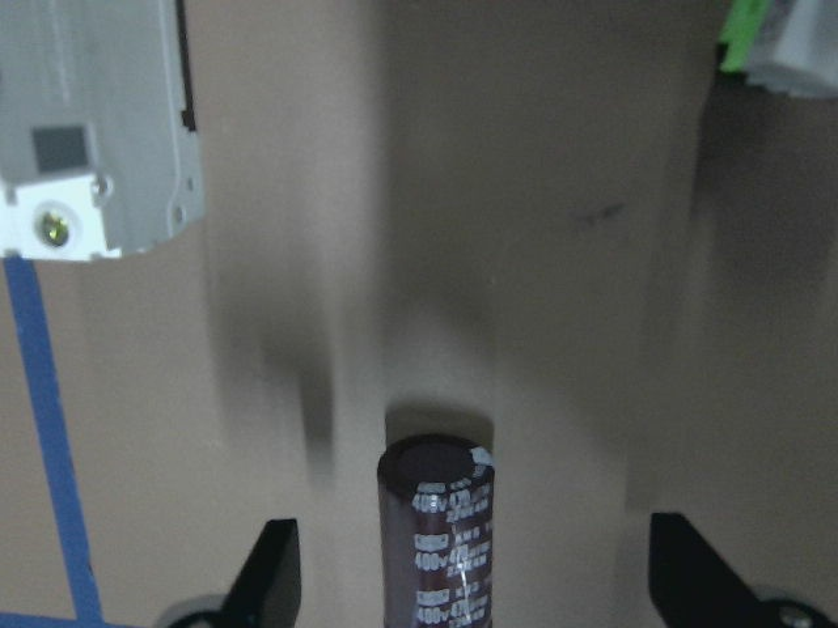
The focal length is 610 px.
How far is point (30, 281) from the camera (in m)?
0.164
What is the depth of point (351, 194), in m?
0.148
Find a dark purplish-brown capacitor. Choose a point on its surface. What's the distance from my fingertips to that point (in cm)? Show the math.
Where the fingertips would meet: at (469, 533), depth: about 16.0 cm
Dark purplish-brown capacitor: at (435, 476), depth: about 14.6 cm
Ahead = object depth - fingertip depth = 14.6 - 16.0 = -1.4 cm
Right of the fingertips: about -0.9 cm
Down from the fingertips: about -1.9 cm
Distance = sqrt(ahead^2 + right^2 + down^2) = sqrt((-1.4)^2 + (-0.9)^2 + (-1.9)^2) = 2.5 cm
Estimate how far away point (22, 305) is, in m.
0.166
